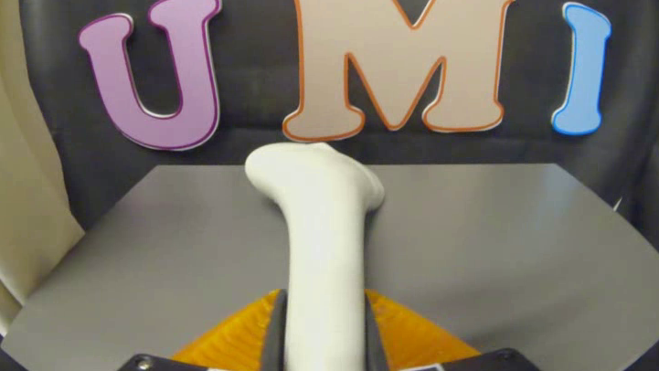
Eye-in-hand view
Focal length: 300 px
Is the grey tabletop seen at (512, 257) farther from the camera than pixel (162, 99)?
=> no
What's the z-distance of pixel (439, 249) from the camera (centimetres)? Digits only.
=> 19.5
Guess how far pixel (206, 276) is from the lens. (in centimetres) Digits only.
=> 17.1
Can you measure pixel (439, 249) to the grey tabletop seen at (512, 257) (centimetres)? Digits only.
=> 5.8
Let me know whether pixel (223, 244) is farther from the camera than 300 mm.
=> no
